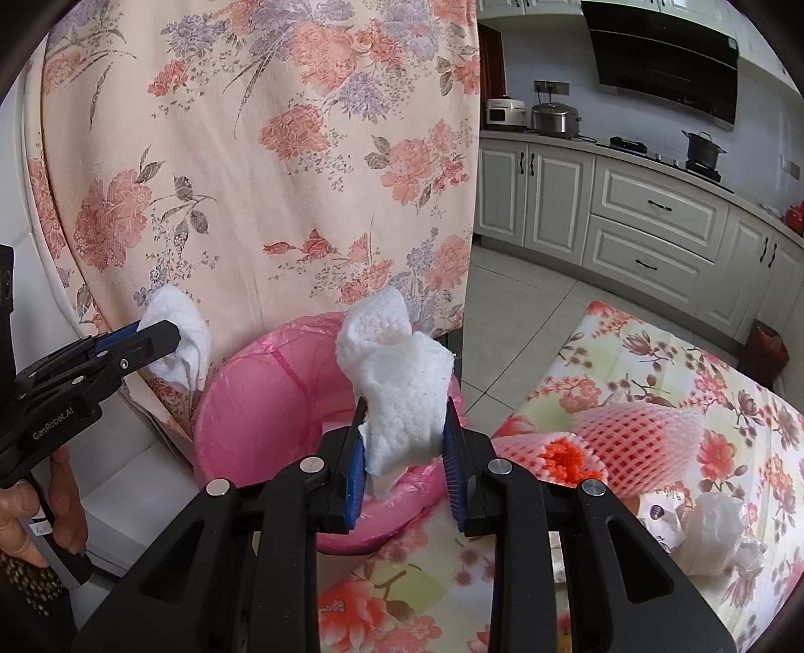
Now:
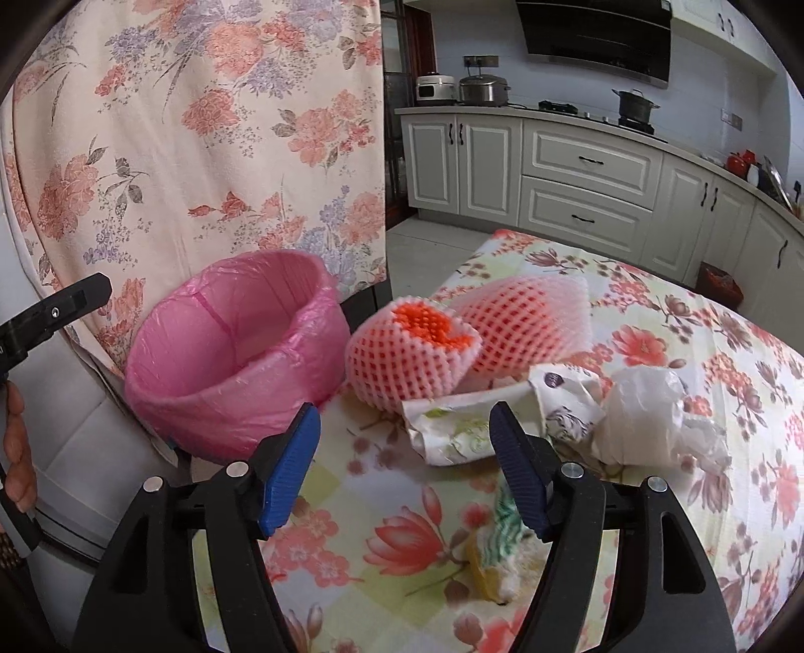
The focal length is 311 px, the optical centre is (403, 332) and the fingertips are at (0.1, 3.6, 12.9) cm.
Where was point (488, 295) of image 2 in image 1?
[611, 421]
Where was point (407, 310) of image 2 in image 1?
[555, 450]
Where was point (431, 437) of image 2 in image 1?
[555, 563]
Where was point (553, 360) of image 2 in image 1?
[657, 489]
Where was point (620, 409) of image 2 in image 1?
[700, 538]
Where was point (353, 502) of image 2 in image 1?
[458, 610]
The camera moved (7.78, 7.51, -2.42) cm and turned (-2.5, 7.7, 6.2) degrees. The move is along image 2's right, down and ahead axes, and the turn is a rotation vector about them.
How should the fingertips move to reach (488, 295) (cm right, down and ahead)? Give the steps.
In image 1: (611, 421)
Lens distortion: too large to triangulate
Estimated depth ≈ 23.5 cm
Right of the camera ≈ 6.6 cm
Down from the camera ≈ -2.9 cm
From the fingertips = (right, down, depth) − fingertips = (6.6, -2.9, 23.5) − (0.1, 3.6, 12.9) = (6.5, -6.5, 10.6) cm
Would the fingertips close on that exact spot? no
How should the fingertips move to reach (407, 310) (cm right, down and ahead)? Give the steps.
In image 1: (555, 450)
Lens distortion: too large to triangulate
Estimated depth ≈ 21.1 cm
Right of the camera = (x − centre x) × depth / focal length = (407 − 403) × 21.1 / 311 = 0.3 cm
Down from the camera = (y − centre y) × depth / focal length = (310 − 332) × 21.1 / 311 = -1.5 cm
From the fingertips = (right, down, depth) − fingertips = (0.3, -1.5, 21.1) − (0.1, 3.6, 12.9) = (0.2, -5.1, 8.2) cm
Would the fingertips close on that exact spot? no
